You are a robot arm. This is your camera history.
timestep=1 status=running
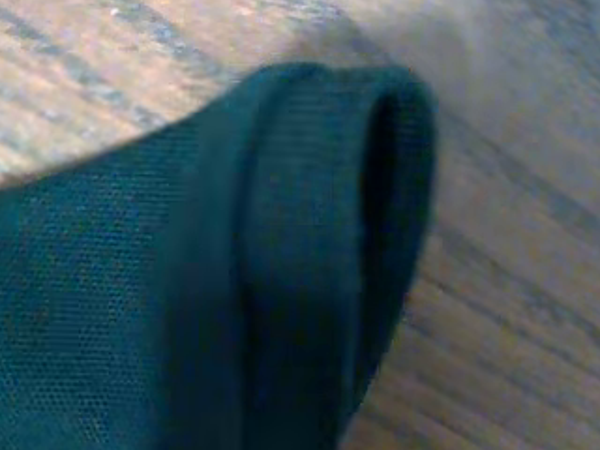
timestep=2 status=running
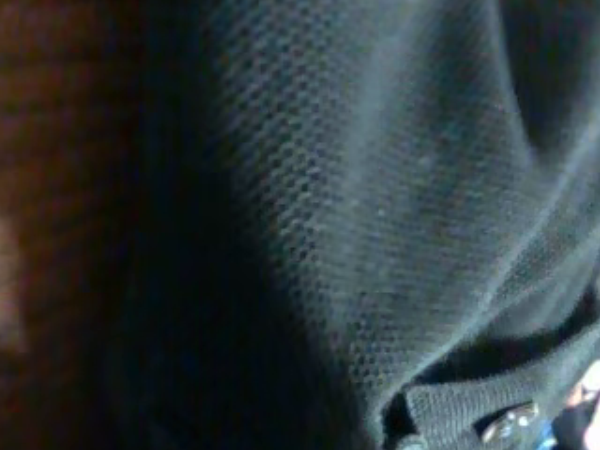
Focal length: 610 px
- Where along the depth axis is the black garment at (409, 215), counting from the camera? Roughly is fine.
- 8 cm
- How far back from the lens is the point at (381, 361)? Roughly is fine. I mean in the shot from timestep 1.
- 10 cm
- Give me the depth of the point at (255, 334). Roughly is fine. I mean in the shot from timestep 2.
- 7 cm
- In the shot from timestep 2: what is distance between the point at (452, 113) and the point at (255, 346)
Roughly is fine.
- 4 cm
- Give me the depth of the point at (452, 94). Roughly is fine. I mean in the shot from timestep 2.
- 8 cm
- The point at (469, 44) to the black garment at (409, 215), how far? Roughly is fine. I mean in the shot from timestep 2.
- 2 cm
